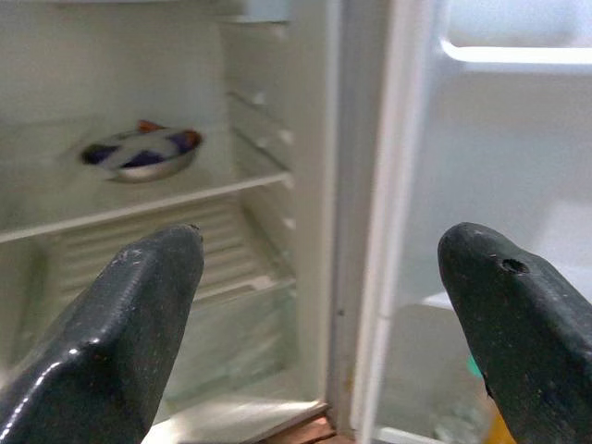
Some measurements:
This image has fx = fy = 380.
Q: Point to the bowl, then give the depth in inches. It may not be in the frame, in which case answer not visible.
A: column 139, row 155, 19.4 inches
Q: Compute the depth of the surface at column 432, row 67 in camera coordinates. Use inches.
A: 8.8 inches
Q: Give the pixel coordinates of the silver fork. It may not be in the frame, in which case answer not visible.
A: not visible
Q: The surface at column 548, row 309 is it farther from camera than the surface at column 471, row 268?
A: no
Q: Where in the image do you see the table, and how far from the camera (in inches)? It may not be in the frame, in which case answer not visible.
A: not visible
